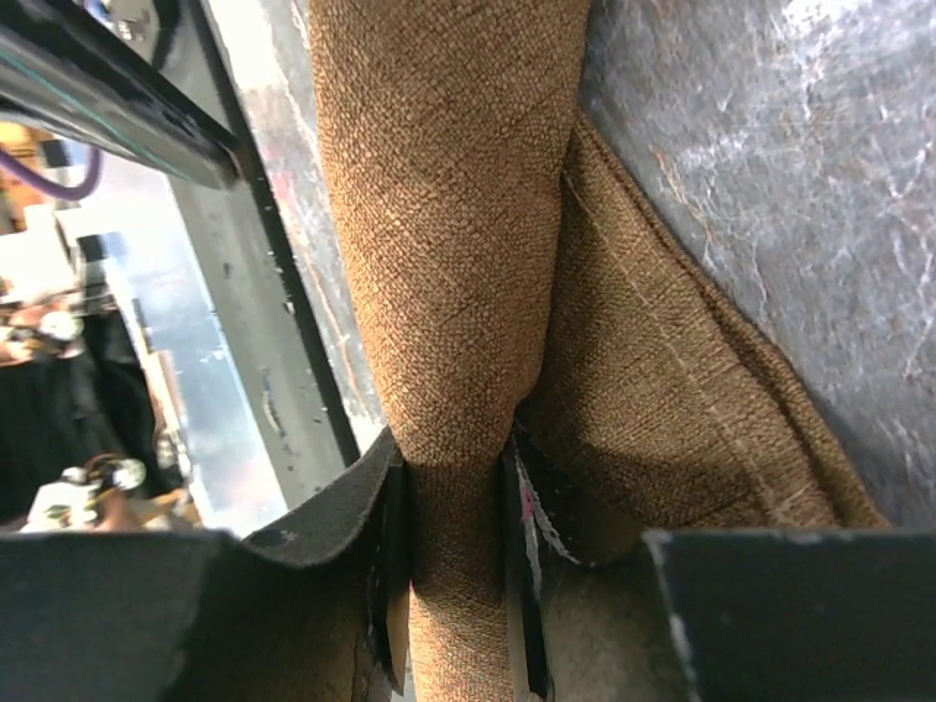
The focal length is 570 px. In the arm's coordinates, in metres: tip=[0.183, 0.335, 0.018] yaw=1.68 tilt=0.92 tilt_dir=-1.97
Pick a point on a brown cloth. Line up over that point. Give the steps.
Brown cloth: pixel (465, 167)
Where the gripper would land: (490, 416)
Offset right in the picture ≈ 0.023 m (measured parallel to the ground, though from here the point appears left of the landing spot)
Offset up in the picture ≈ 0.070 m
Picture right, in the arm's axes = (cos(yaw), sin(yaw)) = (cos(1.68), sin(1.68)) = (-0.109, 0.994)
Picture up, in the arm's axes = (-sin(yaw), cos(yaw)) = (-0.994, -0.109)
Move = offset right · picture right + offset up · picture up = 0.023 · (-0.109, 0.994) + 0.070 · (-0.994, -0.109) = (-0.072, 0.015) m
Target = tip + move = (0.183, 0.335) + (-0.072, 0.015) = (0.111, 0.350) m
Length of the move = √((-0.072)² + 0.015²) = 0.074 m
Lined up to begin with (within 0.02 m)? 0.074 ≥ 0.02, so no
